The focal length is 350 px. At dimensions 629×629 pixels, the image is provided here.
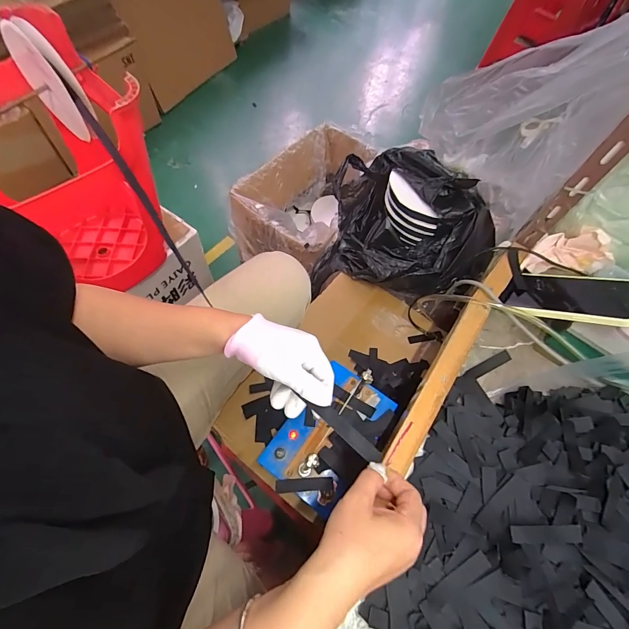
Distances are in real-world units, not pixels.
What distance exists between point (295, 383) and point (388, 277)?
1.321ft

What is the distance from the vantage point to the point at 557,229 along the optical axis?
54.7 centimetres

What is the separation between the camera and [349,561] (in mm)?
258

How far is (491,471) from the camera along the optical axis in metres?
0.39

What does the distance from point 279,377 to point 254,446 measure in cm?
27.0

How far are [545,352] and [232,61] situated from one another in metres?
2.26

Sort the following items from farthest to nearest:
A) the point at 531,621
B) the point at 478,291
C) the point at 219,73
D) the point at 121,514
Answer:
1. the point at 219,73
2. the point at 478,291
3. the point at 531,621
4. the point at 121,514

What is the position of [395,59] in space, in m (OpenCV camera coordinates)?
(0.480, -1.510, 2.048)

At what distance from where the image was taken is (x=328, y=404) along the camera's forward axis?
0.36m

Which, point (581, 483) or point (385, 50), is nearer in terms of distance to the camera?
point (581, 483)

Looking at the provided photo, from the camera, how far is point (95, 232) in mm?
940

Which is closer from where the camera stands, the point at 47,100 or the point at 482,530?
the point at 482,530

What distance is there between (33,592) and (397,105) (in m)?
2.27

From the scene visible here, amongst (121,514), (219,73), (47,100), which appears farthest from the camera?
(219,73)

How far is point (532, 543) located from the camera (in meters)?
0.34

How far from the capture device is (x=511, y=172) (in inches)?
25.52

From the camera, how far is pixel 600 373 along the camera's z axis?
42.8 cm

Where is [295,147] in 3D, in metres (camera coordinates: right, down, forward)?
(-0.065, -0.557, 1.156)

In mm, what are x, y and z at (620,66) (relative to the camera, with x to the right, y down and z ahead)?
(358, -290, 405)

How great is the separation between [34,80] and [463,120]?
787 millimetres

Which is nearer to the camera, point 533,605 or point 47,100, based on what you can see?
point 533,605

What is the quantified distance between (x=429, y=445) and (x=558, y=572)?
0.523ft

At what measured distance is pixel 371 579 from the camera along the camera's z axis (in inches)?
10.21
